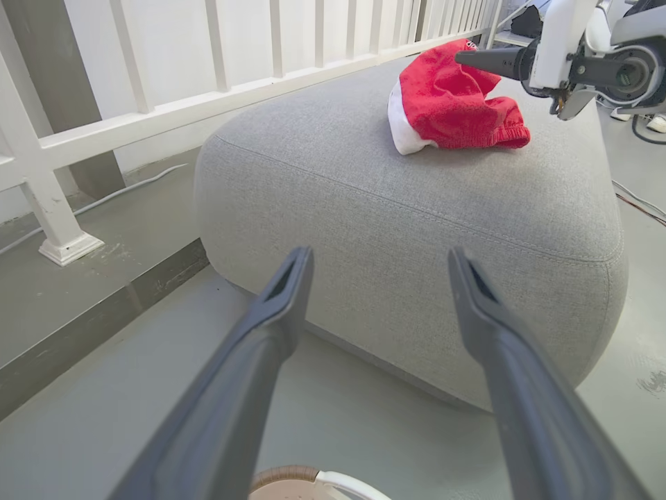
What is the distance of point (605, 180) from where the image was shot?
14.32 inches

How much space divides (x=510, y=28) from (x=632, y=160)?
208.0 centimetres

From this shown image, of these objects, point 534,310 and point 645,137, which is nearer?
point 534,310

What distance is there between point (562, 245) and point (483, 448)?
12.75 inches

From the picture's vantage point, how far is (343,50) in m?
1.200

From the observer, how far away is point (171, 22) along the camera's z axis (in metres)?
0.807

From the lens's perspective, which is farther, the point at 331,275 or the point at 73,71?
the point at 73,71

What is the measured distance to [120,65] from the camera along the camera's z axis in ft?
2.432

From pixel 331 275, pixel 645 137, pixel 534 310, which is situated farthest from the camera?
pixel 645 137

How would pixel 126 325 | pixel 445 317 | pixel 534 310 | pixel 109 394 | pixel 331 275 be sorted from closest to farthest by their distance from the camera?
pixel 534 310 < pixel 445 317 < pixel 331 275 < pixel 109 394 < pixel 126 325

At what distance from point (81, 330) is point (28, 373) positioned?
3.00 inches

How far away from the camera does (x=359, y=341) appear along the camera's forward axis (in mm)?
431

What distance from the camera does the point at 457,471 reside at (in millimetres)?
431

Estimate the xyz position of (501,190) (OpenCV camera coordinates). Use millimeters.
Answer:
(169, -60, 323)

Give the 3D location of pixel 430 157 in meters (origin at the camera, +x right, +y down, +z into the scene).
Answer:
(0.106, -0.102, 0.359)

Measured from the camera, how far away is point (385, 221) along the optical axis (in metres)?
0.336

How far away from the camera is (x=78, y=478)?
1.360 feet

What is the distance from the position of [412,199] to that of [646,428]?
21.79 inches

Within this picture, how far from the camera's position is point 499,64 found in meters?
0.293

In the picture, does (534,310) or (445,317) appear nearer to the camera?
(534,310)

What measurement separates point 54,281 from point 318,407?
44.6 centimetres

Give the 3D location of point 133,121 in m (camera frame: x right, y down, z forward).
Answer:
(-0.342, -0.221, 0.602)

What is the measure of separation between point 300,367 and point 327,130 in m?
0.353
